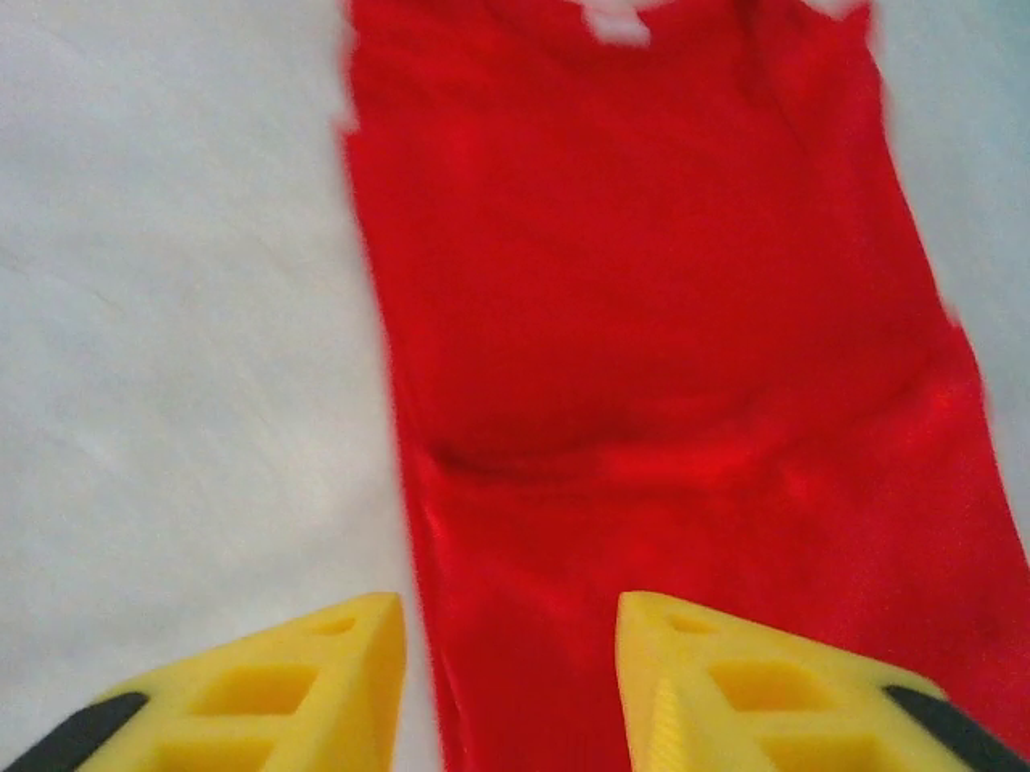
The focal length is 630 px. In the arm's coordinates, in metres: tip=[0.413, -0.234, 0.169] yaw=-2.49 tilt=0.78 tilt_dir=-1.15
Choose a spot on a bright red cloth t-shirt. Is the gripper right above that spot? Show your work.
Bright red cloth t-shirt: at (675, 322)
Where the gripper would land: (421, 601)
Offset right in the image ~ 0.107 m
Offset up in the image ~ 0.115 m
Image right, in the arm's axes = (cos(yaw), sin(yaw)) = (cos(-2.49), sin(-2.49)) = (-0.795, -0.606)
Image up, in the arm's axes = (-sin(yaw), cos(yaw)) = (0.606, -0.795)
Move = offset right * image right + offset up * image up = 0.107 * (-0.795, -0.606) + 0.115 * (0.606, -0.795) = (-0.015, -0.156) m
New position = tip + move = (0.413, -0.234) + (-0.015, -0.156) = (0.398, -0.390) m
Length of the move = sqrt((-0.015)**2 + (-0.156)**2) = 0.157 m
Lined up (within 0.02 m)? 0.157 >= 0.02, so no
